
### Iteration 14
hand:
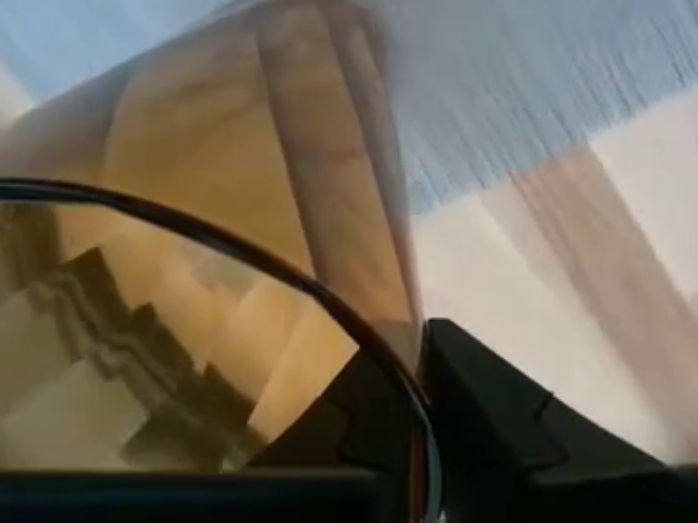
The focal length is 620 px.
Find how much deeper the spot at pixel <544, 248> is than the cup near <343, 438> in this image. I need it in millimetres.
164 mm
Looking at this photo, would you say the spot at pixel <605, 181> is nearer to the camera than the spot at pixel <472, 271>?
yes
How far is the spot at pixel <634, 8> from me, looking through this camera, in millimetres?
173 mm

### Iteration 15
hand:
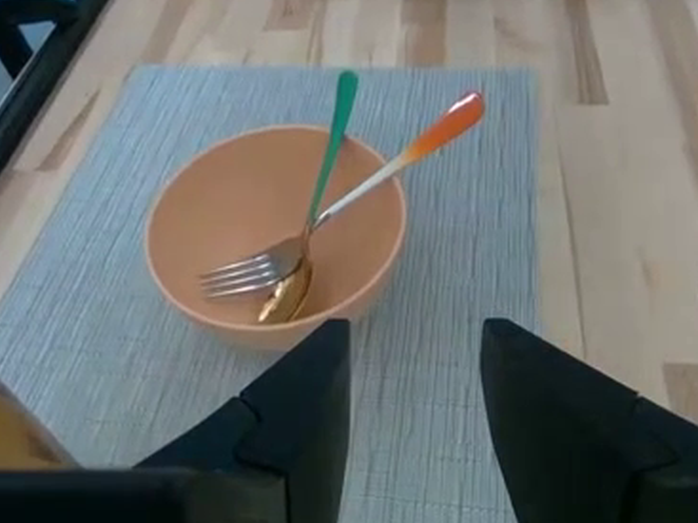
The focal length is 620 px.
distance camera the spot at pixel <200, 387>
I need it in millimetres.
370 mm
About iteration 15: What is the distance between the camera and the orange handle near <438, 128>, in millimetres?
340 mm
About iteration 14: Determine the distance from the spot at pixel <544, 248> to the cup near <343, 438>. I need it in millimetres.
182 mm
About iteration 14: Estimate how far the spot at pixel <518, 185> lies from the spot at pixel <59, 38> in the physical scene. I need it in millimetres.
180 mm
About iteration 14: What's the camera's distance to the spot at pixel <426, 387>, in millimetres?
93 mm
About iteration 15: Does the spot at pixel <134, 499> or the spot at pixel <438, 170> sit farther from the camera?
the spot at pixel <438, 170>
